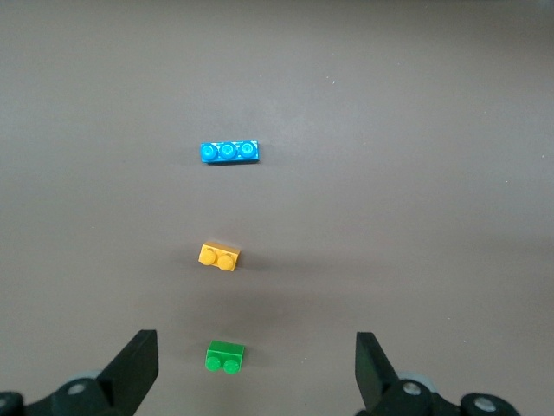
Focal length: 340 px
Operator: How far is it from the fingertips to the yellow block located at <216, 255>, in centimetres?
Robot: 41.3
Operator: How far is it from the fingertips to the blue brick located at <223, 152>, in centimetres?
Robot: 41.9
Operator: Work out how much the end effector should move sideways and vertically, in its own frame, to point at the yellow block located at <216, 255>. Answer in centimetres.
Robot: 9.6 left, 4.6 down
